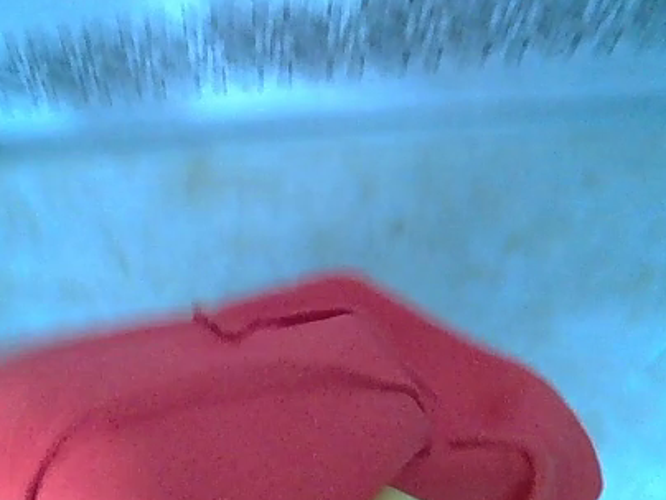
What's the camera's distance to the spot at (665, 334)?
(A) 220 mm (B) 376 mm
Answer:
(B) 376 mm
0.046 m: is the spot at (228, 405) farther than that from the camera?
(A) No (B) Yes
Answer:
(B) Yes
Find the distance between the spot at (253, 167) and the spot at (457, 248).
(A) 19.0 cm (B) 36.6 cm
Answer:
(A) 19.0 cm
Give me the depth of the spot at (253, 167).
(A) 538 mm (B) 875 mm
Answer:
(A) 538 mm
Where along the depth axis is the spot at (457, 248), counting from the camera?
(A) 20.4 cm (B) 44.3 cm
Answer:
(B) 44.3 cm
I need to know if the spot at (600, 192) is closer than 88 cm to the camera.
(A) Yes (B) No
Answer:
(A) Yes
